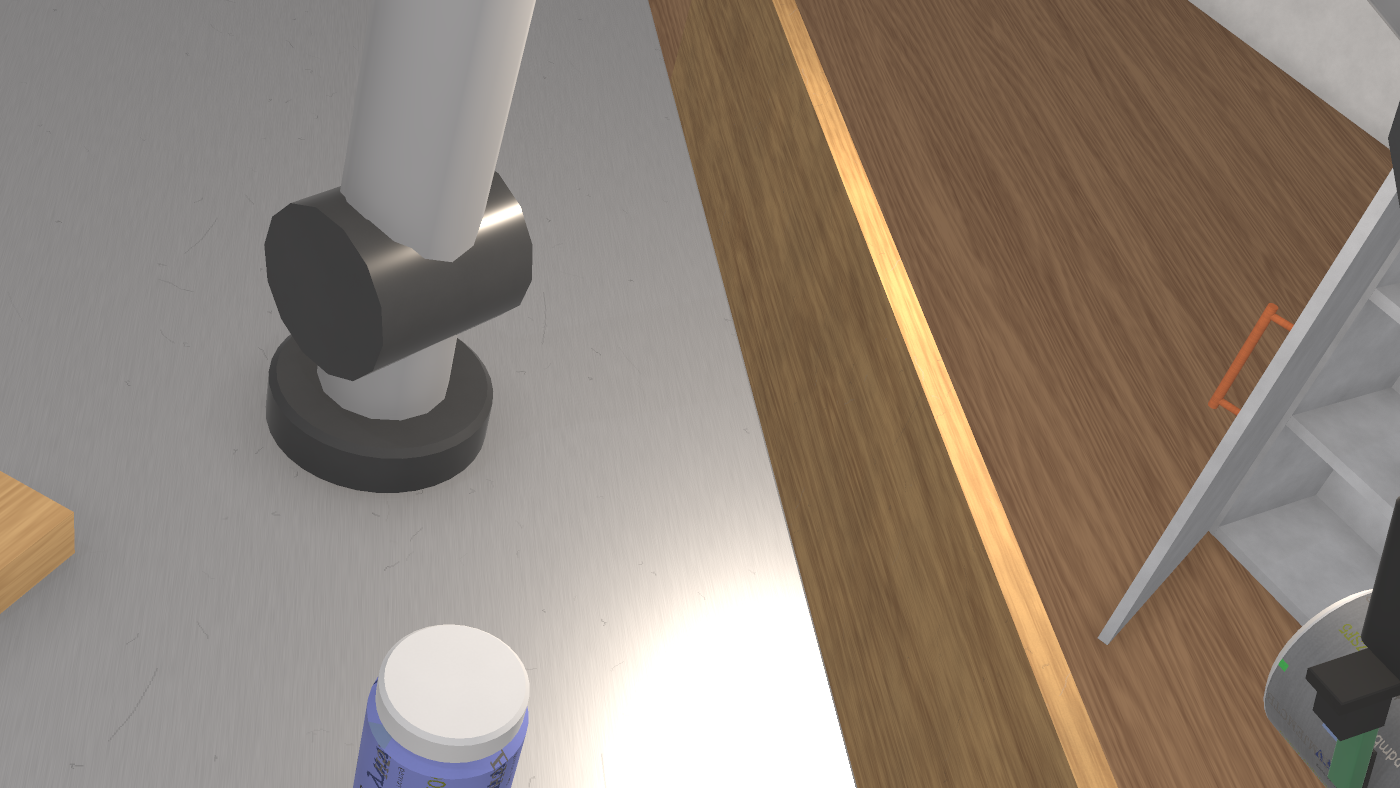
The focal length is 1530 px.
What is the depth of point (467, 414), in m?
0.880
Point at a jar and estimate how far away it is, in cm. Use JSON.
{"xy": [445, 713], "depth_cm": 59.3}
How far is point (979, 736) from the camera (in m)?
0.768
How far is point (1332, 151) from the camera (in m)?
3.030
